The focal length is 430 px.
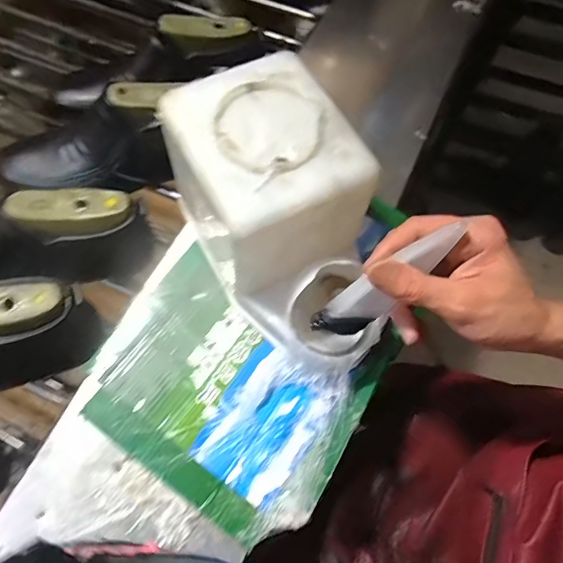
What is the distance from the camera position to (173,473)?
0.389m

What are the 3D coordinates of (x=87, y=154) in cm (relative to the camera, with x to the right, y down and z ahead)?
(-22.8, -15.0, 51.1)

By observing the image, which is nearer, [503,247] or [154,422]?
[503,247]

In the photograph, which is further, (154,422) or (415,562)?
(415,562)

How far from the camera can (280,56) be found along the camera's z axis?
1.214 ft

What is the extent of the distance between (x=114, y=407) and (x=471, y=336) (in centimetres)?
31.7

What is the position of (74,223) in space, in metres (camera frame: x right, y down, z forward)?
(-0.200, -0.056, 0.418)

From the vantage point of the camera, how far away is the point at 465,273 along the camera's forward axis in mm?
302

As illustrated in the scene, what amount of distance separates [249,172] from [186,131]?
6.1 cm

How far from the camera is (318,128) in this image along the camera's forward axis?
337 millimetres

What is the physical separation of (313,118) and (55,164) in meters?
0.343

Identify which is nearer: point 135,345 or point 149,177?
point 135,345

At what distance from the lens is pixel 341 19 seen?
0.898 metres

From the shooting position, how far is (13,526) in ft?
1.222

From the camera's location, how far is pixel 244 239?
1.063 feet

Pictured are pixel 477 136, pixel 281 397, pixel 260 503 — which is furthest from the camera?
pixel 477 136

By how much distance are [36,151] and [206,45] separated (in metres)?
0.240

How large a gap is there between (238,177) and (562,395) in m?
0.429

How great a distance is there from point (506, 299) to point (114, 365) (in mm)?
345

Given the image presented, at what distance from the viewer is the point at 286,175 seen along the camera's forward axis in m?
0.317

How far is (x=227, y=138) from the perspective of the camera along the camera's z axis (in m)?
0.332

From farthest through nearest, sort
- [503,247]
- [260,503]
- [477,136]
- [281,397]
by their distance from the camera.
1. [477,136]
2. [281,397]
3. [260,503]
4. [503,247]

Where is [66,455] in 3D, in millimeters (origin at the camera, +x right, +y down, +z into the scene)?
(-198, 160, 400)
